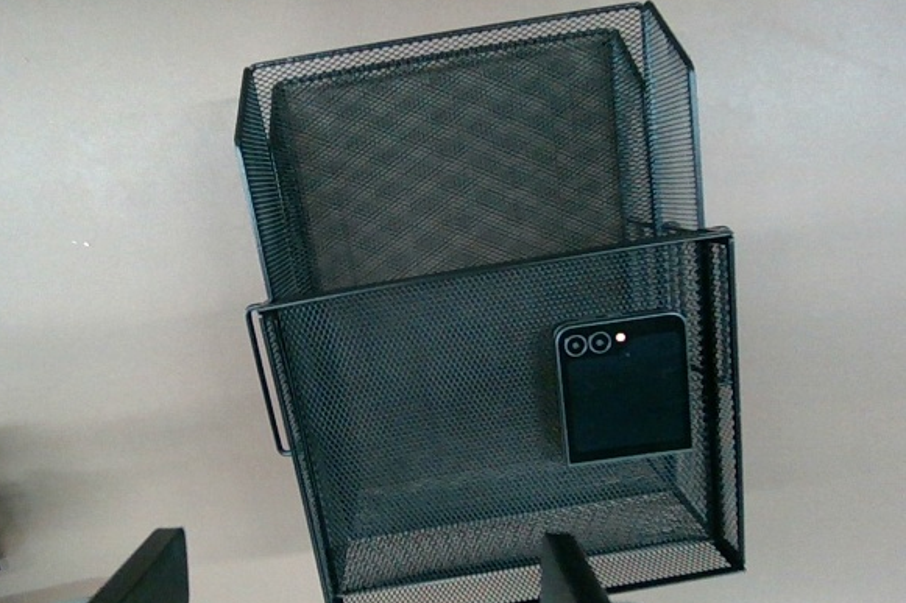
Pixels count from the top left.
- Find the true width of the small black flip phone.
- Roughly 2.7 inches
